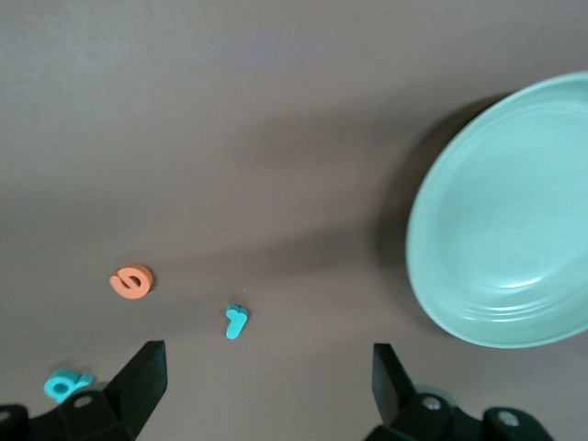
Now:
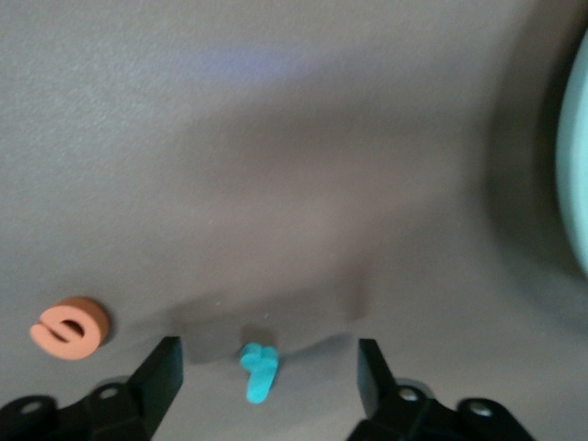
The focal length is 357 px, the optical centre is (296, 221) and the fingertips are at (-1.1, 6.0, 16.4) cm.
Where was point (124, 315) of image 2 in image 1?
[163, 277]
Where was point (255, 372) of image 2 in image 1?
[234, 320]
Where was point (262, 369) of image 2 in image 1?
[238, 319]
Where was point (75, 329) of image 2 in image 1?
[136, 281]
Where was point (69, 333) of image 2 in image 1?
[132, 283]
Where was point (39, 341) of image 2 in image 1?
[114, 285]
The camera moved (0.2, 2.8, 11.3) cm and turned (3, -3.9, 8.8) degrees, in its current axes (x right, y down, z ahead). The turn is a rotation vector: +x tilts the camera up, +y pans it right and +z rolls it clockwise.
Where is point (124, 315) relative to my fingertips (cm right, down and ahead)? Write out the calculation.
Match in image 1: (163, 277)
Lens distortion: small
Without the rotation = (163, 277) rotated by (-3, 3.9, -8.8) degrees = (200, 313)
Disparity in x = 200 − 124 = 76 px
Pixels from centre = 200 − 296 = -96 px
Depth = (focal length × move right − pixels from centre × move ahead) ÷ disparity = (357 × 0.2 − (-96) × 11.3) ÷ 76 = (71.4 − (-1084.8)) ÷ 76 = 1156.2 ÷ 76 = 15.2 cm
Right of the camera = (x − centre x) × depth ÷ focal length = (124 − 296) × 15.2 ÷ 357 = -7.3 cm
Down from the camera = (y − centre y) × depth ÷ focal length = (315 − 221) × 15.2 ÷ 357 = 4.0 cm
Offset = (right, down, depth) − fingertips = (-7.3, 4.0, 15.2) − (-1.1, 6.0, 16.4) = (-6.2, -2.0, -1.2) cm
Would the fingertips close on that exact spot? no
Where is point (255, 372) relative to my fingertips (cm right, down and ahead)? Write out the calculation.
Match in image 1: (234, 320)
Lens distortion: small
Without the rotation = (234, 320) rotated by (-3, 3.9, -8.8) degrees = (275, 346)
Disparity in y = 346 − 372 = -26 px
Pixels from centre = 346 − 221 = 125 px
Depth = (focal length × move down − pixels from centre × move ahead) ÷ disparity = (357 × 2.8 − 125 × 11.3) ÷ (-26) = (999.6 − 1412.5) ÷ (-26) = -412.9 ÷ (-26) = 15.9 cm
Right of the camera = (x − centre x) × depth ÷ focal length = (255 − 296) × 15.9 ÷ 357 = -1.8 cm
Down from the camera = (y − centre y) × depth ÷ focal length = (372 − 221) × 15.9 ÷ 357 = 6.7 cm
Offset = (right, down, depth) − fingertips = (-1.8, 6.7, 15.9) − (-1.1, 6.0, 16.4) = (-0.7, 0.7, -0.5) cm
Would the fingertips close on that exact spot? yes
